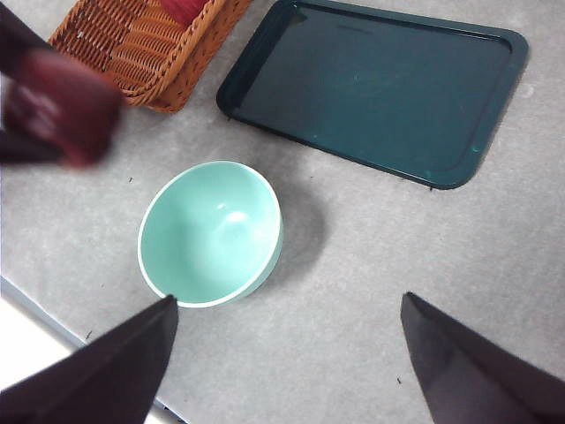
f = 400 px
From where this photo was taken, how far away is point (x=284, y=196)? ~14.3 in.
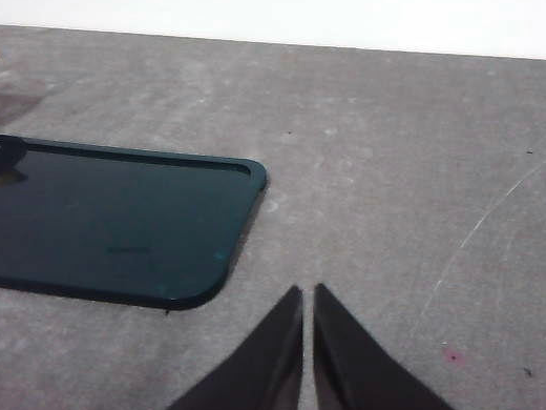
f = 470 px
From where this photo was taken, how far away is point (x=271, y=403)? ~3.0 in.
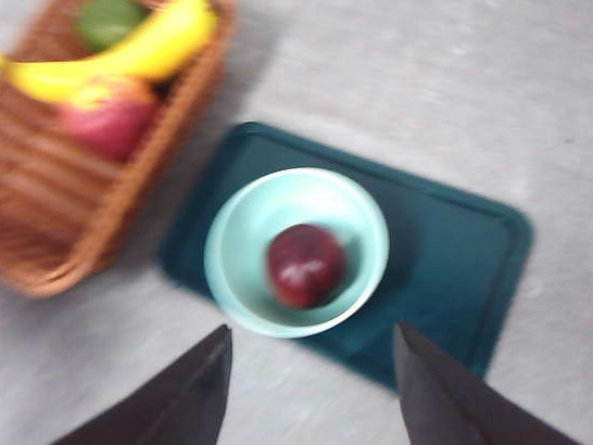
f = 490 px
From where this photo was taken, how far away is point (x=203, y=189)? ~16.8 in.
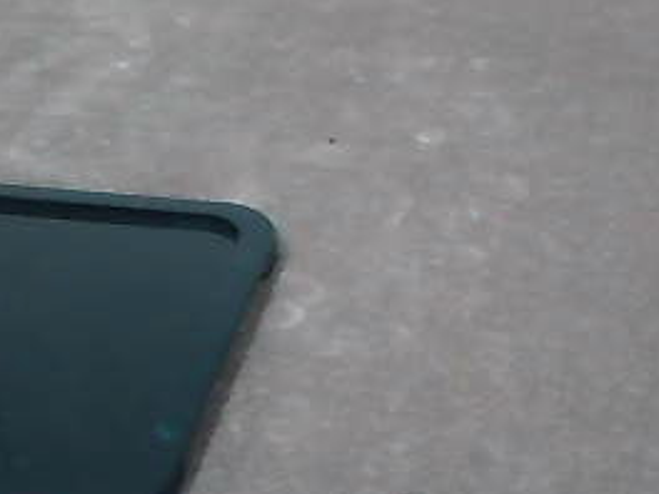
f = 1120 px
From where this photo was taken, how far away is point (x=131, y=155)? ~17.7 in.
